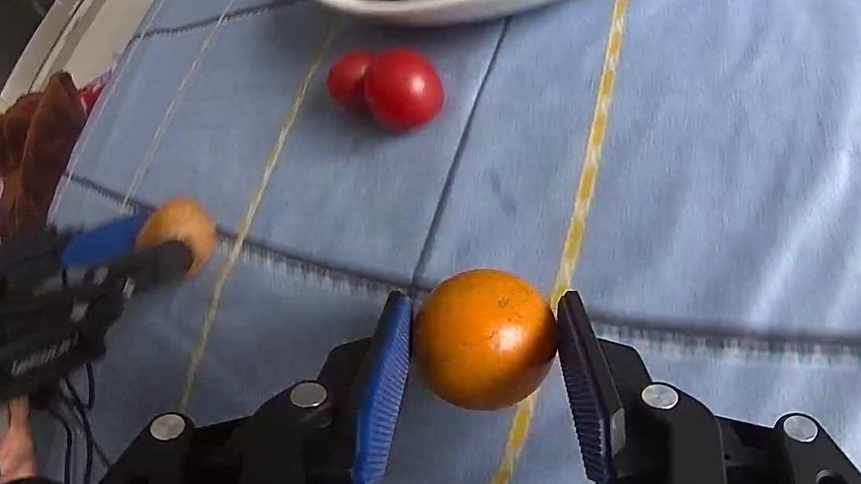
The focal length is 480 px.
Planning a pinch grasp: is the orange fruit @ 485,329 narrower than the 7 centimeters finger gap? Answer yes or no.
Yes.
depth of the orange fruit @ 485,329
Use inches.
4.3 inches.
